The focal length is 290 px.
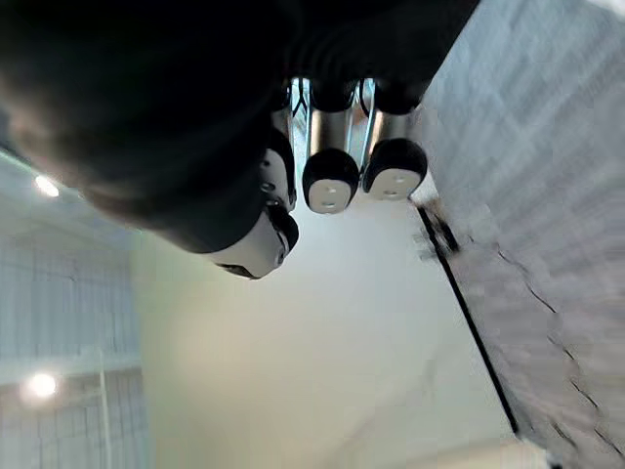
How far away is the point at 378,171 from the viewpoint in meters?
0.11

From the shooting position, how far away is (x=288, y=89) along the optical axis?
91 mm

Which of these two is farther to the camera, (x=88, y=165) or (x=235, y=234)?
(x=235, y=234)

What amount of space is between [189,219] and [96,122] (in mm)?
28

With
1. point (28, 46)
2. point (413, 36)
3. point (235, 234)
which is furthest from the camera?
point (235, 234)

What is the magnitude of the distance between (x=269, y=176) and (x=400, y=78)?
4.7 centimetres

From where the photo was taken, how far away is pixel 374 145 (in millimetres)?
112

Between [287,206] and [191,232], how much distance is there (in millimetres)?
44

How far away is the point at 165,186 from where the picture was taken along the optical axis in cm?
6.1

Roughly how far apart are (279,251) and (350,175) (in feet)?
0.12

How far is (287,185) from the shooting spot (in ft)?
0.34

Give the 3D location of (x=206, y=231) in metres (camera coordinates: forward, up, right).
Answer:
(0.077, 0.004, -0.026)

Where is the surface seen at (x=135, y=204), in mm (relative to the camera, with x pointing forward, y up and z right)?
(64, 9, -37)

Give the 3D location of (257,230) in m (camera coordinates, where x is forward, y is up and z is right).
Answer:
(0.090, 0.005, -0.015)

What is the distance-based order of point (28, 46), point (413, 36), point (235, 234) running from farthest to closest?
point (235, 234)
point (413, 36)
point (28, 46)

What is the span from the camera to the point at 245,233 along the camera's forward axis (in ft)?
0.28

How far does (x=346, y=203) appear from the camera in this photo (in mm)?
117

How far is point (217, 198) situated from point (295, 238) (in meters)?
0.06

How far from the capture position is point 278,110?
0.311 ft

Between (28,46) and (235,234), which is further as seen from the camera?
(235,234)

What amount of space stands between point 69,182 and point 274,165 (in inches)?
2.16

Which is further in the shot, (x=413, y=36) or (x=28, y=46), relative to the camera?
(x=413, y=36)

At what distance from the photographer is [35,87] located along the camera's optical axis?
0.04 meters
